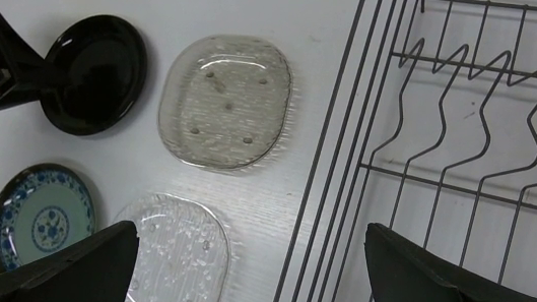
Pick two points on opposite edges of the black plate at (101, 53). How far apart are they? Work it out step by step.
Real size ≈ 14.8 cm
Opposite edges: (86, 134), (103, 15)
Size in pixels = √((103 - 86)² + (134 - 15)²) = 120 px
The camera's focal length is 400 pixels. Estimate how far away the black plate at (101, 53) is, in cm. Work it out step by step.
Depth = focal length × real size / size in pixels = 400 × 14.8 / 120 = 49.3 cm
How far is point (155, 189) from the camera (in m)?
0.436
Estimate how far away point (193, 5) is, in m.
0.465
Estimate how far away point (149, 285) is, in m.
0.417
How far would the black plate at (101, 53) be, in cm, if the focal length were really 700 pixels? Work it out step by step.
Depth = focal length × real size / size in pixels = 700 × 14.8 / 120 = 86.3 cm
